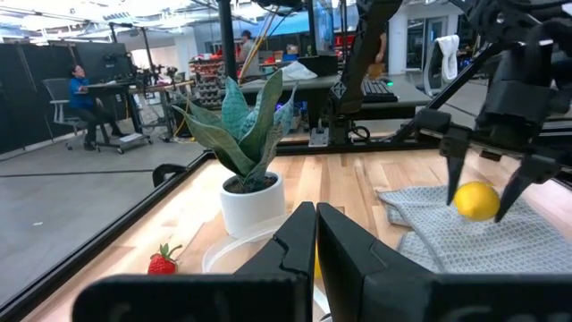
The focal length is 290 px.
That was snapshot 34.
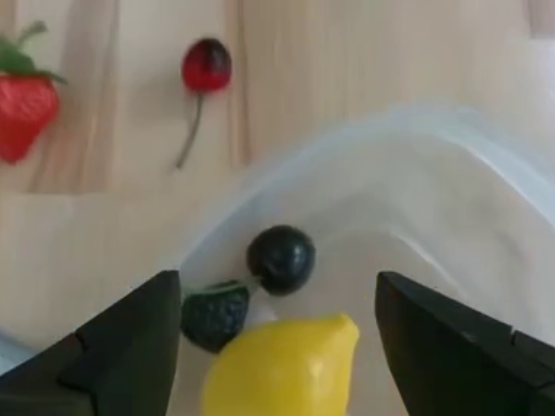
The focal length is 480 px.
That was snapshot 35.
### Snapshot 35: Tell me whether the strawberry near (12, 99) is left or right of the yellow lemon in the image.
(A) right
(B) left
(B)

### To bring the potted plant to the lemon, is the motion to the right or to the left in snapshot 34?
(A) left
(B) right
(B)

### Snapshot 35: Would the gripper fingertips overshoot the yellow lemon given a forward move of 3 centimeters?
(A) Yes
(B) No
(A)

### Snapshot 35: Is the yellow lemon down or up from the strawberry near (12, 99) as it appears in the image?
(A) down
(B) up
(A)

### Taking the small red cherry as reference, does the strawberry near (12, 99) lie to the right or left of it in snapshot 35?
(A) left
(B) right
(A)

